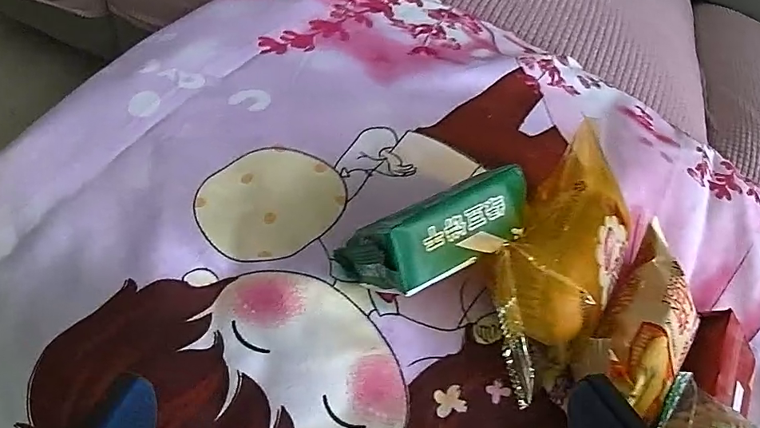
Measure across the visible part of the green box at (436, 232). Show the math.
Actual size ≈ 2.8 cm
Endpoints: (422, 201), (455, 271)
Size in the image = √((455 - 422)² + (271 - 201)²) = 77 px
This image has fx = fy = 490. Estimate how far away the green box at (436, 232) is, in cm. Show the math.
Depth = focal length × actual size / size in the image = 490 × 2.8 / 77 = 17.8 cm
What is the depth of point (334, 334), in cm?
19.0
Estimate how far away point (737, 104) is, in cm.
40.7
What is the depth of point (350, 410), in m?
0.18
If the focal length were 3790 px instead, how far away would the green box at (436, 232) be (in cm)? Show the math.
Depth = focal length × actual size / size in the image = 3790 × 2.8 / 77 = 137.8 cm
